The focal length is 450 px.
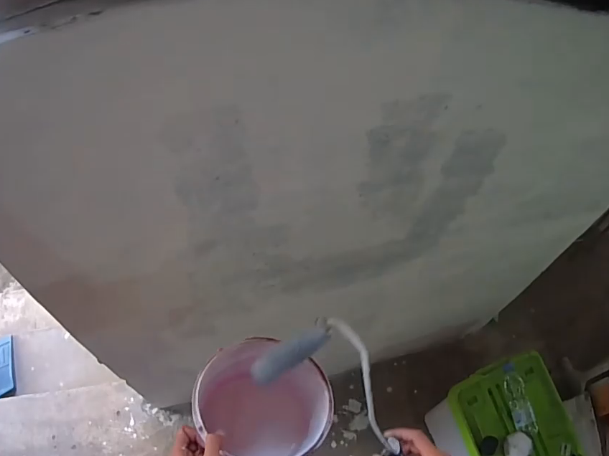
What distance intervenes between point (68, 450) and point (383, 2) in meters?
1.518

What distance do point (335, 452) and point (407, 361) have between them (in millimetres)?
433

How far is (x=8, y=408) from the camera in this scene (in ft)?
4.050

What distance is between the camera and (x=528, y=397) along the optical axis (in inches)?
45.56

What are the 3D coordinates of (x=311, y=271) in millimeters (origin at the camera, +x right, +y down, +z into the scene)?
(12, 76, 776)

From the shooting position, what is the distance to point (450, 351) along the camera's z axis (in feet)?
5.257

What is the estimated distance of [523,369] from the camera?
122.4 cm

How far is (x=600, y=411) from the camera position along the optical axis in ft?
4.539

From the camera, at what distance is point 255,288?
2.533 feet

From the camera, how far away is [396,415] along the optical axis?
145.3 cm

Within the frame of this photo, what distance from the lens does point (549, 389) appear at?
3.935ft

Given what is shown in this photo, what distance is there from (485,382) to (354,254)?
77.2 centimetres

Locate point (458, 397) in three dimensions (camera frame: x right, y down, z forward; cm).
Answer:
(46.0, 49.7, 119.3)

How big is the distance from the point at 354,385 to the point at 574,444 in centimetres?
81.0

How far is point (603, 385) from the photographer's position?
141.4 cm

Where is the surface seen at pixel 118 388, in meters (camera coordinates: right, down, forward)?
(-0.645, 0.545, 1.366)
